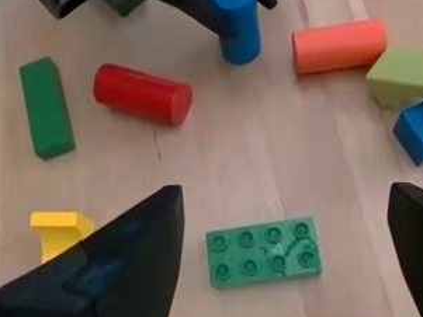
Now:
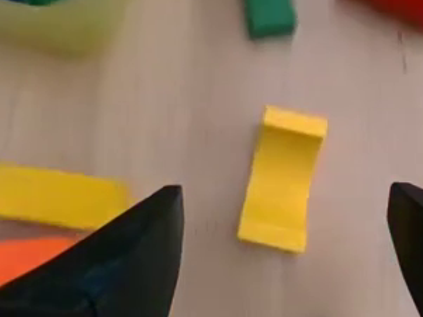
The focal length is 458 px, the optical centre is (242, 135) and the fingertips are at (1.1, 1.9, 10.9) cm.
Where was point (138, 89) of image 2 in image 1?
out of view
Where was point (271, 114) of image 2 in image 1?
[34, 217]
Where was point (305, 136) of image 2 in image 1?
[65, 228]
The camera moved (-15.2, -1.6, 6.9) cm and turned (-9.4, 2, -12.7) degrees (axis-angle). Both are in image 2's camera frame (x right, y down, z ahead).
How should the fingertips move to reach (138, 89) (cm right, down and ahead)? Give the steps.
Same point in image 1: out of view, so can't triangulate
Depth ≈ 24.2 cm
Right of the camera = (x − centre x) × depth ÷ focal length = (138 − 242) × 24.2 ÷ 458 = -5.5 cm
Down from the camera = (y − centre y) × depth ÷ focal length = (89 − 135) × 24.2 ÷ 458 = -2.4 cm
Offset = (right, down, depth) − fingertips = (-5.5, -2.4, 24.2) − (1.1, 1.9, 10.9) = (-6.6, -4.3, 13.3) cm
Between the fingers? no
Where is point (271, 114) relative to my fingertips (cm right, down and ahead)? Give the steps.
Same point in image 1: (34, 217)
Lens distortion: small
Without the rotation = (34, 217) rotated by (9.4, -2, 12.7) degrees = (11, 93)
Parallax in x = 11 − 271 = -260 px
Pixels from centre = 11 − 242 = -231 px
Depth = (focal length × move right − pixels from centre × move ahead) ÷ parallax = (458 × (-15.2) − (-231) × 6.9) ÷ (-260) = (-6961.6 − (-1593.9)) ÷ (-260) = -5367.7 ÷ (-260) = 20.6 cm
Right of the camera = (x − centre x) × depth ÷ focal length = (271 − 242) × 20.6 ÷ 458 = 1.3 cm
Down from the camera = (y − centre y) × depth ÷ focal length = (114 − 135) × 20.6 ÷ 458 = -0.9 cm
Offset = (right, down, depth) − fingertips = (1.3, -0.9, 20.6) − (1.1, 1.9, 10.9) = (0.2, -2.8, 9.7) cm
Between the fingers? no
